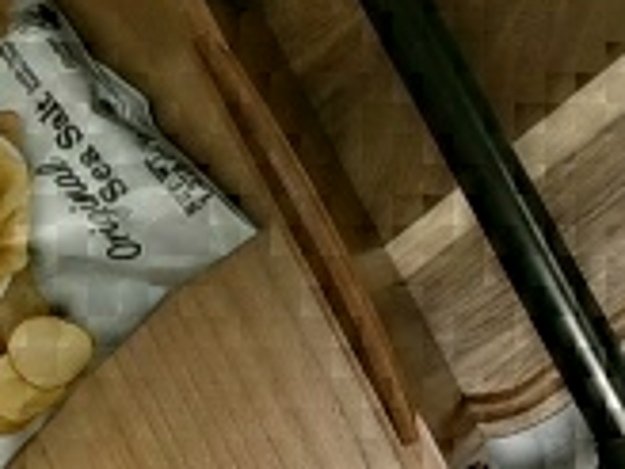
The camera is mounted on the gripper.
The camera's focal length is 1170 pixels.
Point to the long dark metal bar handle, then give the depth in inches. Format: JSON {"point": [470, 165], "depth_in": 14.7}
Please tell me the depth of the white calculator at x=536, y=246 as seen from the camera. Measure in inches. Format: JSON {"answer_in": null}
